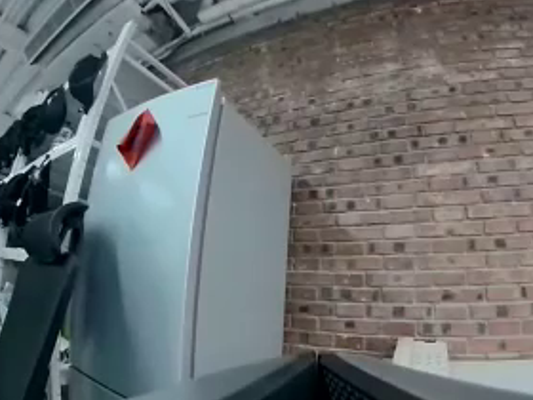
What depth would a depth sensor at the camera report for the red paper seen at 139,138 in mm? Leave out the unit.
713
